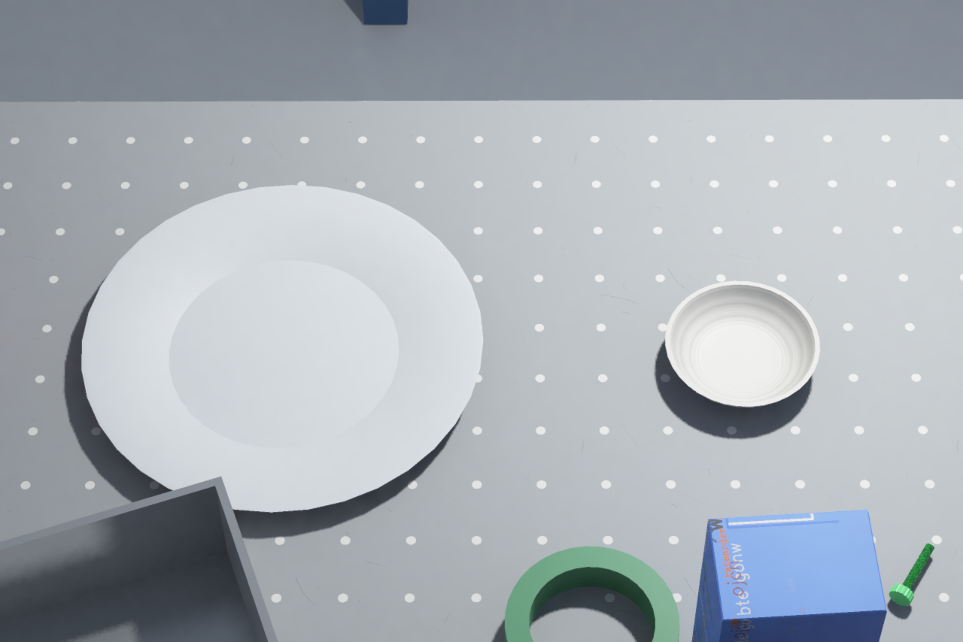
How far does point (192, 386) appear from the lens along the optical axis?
1556 mm

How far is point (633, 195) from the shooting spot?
165.2 centimetres

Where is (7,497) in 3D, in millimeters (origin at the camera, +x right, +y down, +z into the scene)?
(-302, 112, 1511)

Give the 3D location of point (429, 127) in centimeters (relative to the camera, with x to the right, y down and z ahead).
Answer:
(-3.7, -13.8, 169.0)

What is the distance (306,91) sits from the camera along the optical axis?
2.799 m

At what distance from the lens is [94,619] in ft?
4.774

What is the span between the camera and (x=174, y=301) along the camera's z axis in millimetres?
1593

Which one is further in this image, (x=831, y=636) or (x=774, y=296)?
(x=774, y=296)

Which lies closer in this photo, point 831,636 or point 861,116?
point 831,636

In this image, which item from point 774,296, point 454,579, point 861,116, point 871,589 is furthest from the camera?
point 861,116

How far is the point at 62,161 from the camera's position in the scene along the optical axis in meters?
1.674

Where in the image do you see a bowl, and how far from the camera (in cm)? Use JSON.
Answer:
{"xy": [742, 343], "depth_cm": 157.2}

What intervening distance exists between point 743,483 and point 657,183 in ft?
0.821

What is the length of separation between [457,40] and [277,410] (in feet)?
4.475

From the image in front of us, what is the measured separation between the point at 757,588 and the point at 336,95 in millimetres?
1583

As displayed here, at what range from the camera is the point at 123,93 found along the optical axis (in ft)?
9.185

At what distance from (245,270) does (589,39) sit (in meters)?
1.302

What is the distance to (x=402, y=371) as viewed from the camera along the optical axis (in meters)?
1.559
